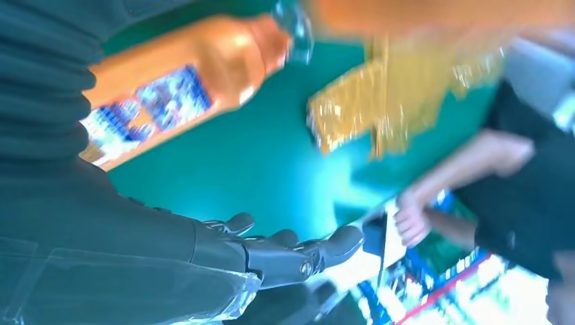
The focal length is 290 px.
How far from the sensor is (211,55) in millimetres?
224

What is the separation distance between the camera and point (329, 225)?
0.657 meters

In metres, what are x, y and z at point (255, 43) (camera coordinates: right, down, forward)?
(-0.025, -0.100, 0.237)

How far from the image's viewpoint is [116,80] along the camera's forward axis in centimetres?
20.5

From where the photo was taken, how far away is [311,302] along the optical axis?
0.745 metres

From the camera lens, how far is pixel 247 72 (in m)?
0.240

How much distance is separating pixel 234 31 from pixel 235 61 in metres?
0.023

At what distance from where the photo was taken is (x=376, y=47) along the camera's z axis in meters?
0.392

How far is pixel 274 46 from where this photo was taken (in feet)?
0.821

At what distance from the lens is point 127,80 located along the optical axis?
0.208 m

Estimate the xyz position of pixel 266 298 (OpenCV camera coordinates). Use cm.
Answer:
(-4.9, 33.3, 72.9)

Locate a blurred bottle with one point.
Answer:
(184,88)
